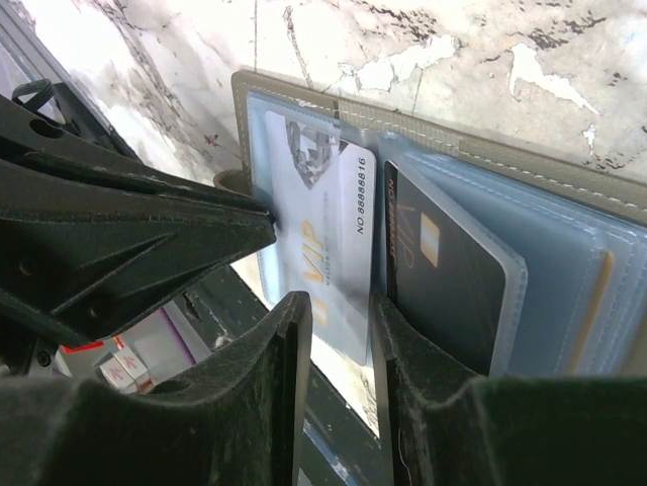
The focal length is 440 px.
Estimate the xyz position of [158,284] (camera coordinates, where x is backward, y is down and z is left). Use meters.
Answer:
(-0.173, 0.016, 0.063)

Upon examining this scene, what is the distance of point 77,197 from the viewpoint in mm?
138

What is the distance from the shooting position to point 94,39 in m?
0.271

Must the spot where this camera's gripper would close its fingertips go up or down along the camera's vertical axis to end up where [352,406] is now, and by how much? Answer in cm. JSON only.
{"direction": "down", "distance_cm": 6.0}

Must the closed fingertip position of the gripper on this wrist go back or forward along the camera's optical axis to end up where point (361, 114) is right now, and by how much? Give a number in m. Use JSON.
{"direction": "back", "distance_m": 0.022}

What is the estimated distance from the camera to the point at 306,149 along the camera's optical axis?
0.144 m

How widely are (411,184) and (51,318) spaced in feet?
0.428

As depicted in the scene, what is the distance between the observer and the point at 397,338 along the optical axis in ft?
0.322

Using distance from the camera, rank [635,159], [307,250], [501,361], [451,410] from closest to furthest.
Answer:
[451,410] < [635,159] < [501,361] < [307,250]

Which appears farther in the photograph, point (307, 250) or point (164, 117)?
point (164, 117)

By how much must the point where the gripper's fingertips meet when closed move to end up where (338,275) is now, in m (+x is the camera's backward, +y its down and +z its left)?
(-0.008, -0.008, 0.000)

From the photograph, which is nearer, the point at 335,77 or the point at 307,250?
the point at 335,77

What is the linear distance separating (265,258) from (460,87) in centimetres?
11.6

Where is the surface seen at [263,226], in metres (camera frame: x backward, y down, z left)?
(-0.168, -0.006, 0.022)

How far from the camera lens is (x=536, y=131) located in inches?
3.55

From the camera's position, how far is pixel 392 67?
0.368 feet

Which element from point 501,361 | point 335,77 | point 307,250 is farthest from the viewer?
point 307,250

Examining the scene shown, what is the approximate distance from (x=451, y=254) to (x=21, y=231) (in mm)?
131

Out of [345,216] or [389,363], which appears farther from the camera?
[345,216]

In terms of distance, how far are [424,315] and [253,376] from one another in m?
0.058

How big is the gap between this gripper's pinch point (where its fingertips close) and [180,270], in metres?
0.065

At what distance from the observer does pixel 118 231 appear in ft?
0.493

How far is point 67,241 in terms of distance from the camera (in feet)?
0.491

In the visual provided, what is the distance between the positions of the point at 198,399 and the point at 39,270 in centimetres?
11.9

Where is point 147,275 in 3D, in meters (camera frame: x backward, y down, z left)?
(-0.169, 0.012, 0.066)

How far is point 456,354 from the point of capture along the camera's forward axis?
112 millimetres

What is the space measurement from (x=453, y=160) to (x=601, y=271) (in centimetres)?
4.2
